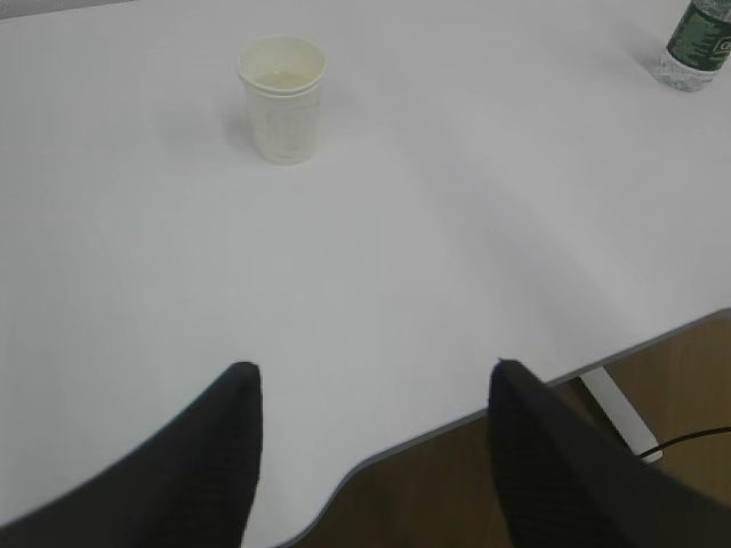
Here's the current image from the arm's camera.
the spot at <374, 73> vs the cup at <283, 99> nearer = cup at <283, 99>
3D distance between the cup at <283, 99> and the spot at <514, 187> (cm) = 21.8
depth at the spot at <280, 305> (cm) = 41.4
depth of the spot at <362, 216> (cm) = 47.3
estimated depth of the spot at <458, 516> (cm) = 93.4
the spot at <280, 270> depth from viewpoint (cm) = 43.3
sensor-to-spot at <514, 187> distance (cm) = 50.7
